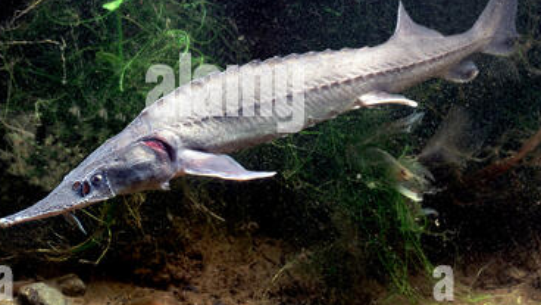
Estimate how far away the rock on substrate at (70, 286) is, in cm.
305.3
